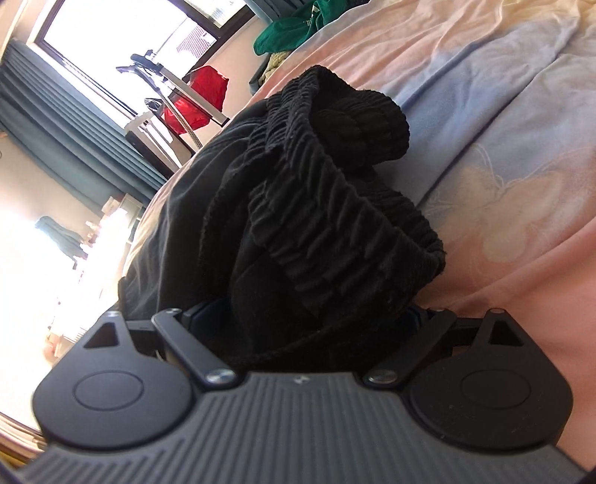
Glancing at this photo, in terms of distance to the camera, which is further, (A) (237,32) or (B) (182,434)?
(A) (237,32)

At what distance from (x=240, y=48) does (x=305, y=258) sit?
184.7 centimetres

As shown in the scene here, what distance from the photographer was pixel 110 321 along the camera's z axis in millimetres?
72

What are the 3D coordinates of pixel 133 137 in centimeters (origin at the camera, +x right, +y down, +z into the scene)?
(-68.8, -38.0, 93.1)

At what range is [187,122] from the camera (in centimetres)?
124.1

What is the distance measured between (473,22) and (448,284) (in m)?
0.348

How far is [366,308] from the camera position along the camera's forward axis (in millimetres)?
87

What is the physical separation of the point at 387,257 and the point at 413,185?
109 millimetres

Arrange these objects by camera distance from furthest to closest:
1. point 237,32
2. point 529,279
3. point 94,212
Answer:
point 94,212
point 237,32
point 529,279

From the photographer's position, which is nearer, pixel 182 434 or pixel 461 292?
pixel 182 434

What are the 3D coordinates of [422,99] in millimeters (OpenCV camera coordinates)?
(111, -122, 222)

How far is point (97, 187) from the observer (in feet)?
5.593

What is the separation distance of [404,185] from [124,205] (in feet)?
6.534

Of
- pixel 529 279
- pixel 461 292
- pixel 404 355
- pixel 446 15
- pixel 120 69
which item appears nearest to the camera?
pixel 404 355

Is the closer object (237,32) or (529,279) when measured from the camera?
(529,279)

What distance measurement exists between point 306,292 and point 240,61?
72.91 inches

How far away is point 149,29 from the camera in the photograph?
1322 millimetres

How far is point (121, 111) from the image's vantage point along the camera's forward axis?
1.563 metres

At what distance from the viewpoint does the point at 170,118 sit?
123.2 centimetres

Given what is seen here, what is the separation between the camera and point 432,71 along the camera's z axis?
0.239 meters

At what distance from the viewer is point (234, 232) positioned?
115 mm

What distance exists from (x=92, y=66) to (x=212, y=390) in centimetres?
242.2

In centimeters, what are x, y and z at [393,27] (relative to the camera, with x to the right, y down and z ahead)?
(15.4, -34.8, 36.3)
